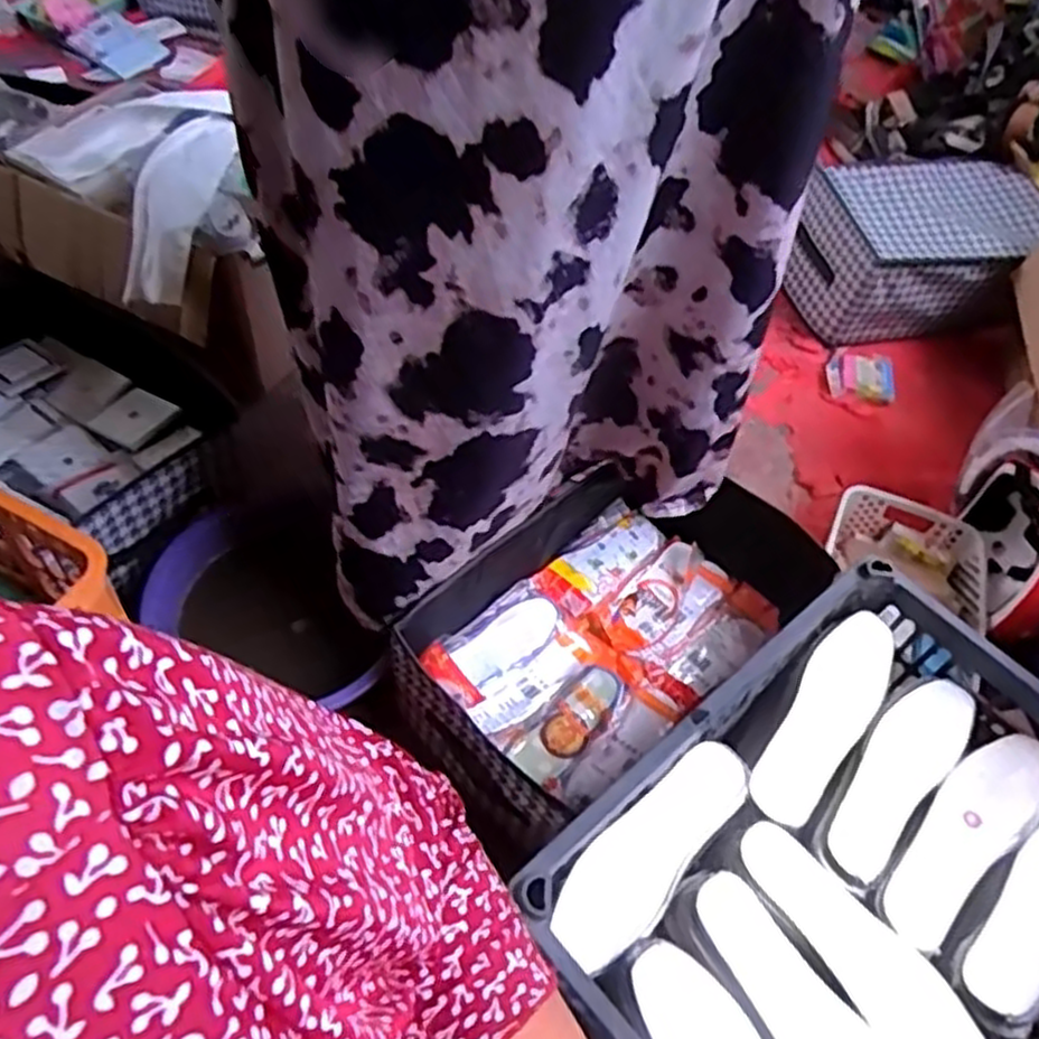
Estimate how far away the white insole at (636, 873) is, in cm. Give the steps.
Opposite edges: (726, 745), (573, 959)
Actual size ≈ 21.4 cm
Size in pixels = sqrt((726 - 573)^2 + (959 - 745)^2) = 263 px
Focal length ≈ 820 px
Distance from the camera = focal length * actual size / size in pixels = 820 * 21.4 / 263 = 66.7 cm
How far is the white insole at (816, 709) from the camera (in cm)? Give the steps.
Opposite edges: (876, 614), (772, 820)
Actual size ≈ 21.1 cm
Size in pixels = sqrt((876 - 772)^2 + (820 - 614)^2) = 231 px
Distance from the camera = focal length * actual size / size in pixels = 820 * 21.1 / 231 = 74.9 cm
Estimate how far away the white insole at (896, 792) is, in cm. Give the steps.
Opposite edges: (957, 685), (834, 866)
Actual size ≈ 19.7 cm
Size in pixels = sqrt((957 - 834)^2 + (866 - 685)^2) = 219 px
Distance from the camera = focal length * actual size / size in pixels = 820 * 19.7 / 219 = 73.8 cm
